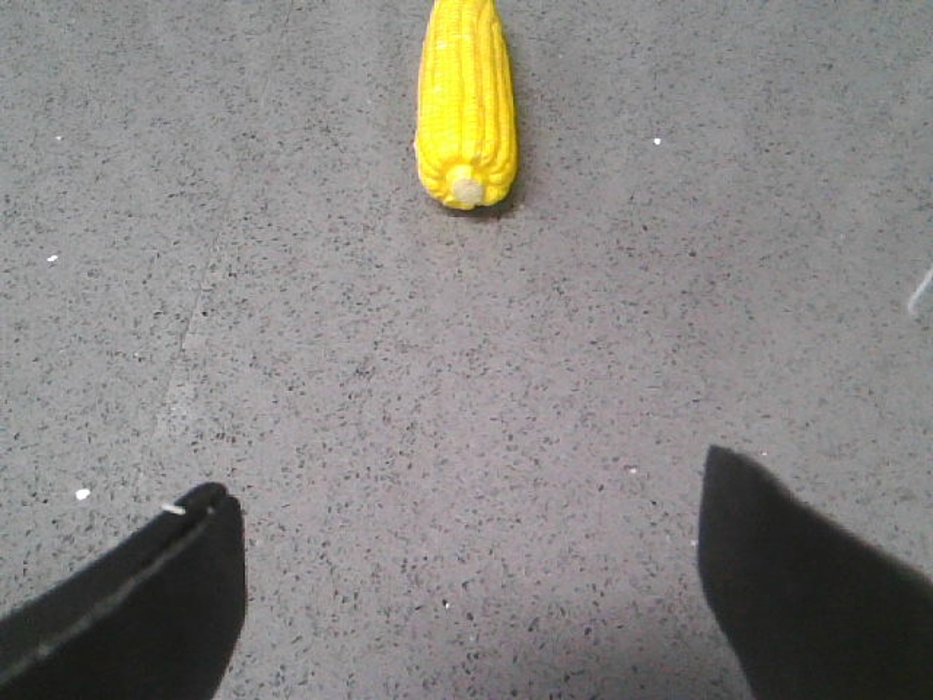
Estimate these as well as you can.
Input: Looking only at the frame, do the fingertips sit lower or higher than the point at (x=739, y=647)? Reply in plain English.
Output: The fingertips are higher in the frame.
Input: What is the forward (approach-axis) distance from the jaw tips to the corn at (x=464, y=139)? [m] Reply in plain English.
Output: The forward distance from the fingertips along the gripper's pointing direction to the corn at (x=464, y=139) is 0.249 metres.
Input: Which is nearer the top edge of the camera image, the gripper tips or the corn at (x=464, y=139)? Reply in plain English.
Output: The corn at (x=464, y=139) is nearer the top of the camera image than the gripper tips.
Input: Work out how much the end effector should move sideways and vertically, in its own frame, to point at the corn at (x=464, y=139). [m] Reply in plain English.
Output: The alignment correction needed for the corn at (x=464, y=139) in the tool frame is 0.004 metres left and 0.038 metres up.
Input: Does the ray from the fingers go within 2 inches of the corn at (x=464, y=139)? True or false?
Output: True.
